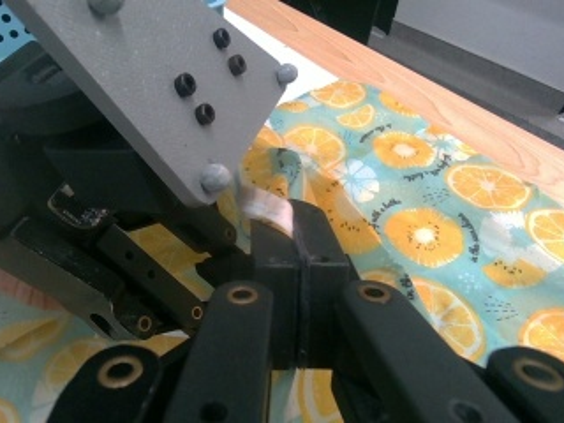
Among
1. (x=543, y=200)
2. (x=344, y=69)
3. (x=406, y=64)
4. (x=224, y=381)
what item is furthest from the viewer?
(x=406, y=64)

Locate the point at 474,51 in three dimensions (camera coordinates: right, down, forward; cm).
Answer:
(74.0, -61.6, 153.5)

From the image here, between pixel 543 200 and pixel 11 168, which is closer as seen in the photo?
pixel 11 168

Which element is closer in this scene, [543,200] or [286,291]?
[286,291]

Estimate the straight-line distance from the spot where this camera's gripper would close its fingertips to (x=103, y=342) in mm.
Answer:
143

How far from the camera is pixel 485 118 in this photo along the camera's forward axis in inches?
14.69

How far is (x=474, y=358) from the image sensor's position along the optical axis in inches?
8.00

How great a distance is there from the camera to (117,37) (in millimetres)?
60

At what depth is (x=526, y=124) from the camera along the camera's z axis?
4.519 feet

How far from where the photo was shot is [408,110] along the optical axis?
0.335 m

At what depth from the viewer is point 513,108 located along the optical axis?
4.683ft

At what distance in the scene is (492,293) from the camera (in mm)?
225

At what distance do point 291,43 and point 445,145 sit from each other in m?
0.239

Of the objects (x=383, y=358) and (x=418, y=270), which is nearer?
(x=383, y=358)

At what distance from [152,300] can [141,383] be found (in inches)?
2.81

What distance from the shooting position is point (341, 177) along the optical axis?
283mm

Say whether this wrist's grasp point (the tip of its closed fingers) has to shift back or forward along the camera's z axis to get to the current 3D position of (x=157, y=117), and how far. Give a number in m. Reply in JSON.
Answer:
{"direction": "back", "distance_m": 0.032}

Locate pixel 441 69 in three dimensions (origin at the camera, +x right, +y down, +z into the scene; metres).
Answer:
(0.634, -0.568, 1.582)

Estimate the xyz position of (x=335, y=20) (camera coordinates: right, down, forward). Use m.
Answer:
(0.185, -0.666, 1.348)

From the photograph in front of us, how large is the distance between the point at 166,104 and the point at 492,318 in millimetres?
209

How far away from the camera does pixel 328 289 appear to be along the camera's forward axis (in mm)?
102

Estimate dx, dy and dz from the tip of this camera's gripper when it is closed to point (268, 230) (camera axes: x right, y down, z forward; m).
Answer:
(-0.004, 0.000, 0.009)

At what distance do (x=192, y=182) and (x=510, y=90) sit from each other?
5.592 ft

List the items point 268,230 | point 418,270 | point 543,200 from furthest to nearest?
point 543,200, point 418,270, point 268,230

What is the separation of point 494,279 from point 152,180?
8.64 inches

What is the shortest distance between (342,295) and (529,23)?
1.638 metres

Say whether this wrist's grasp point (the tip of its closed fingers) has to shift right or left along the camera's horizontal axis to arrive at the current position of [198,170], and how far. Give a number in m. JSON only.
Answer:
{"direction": "left", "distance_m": 0.019}
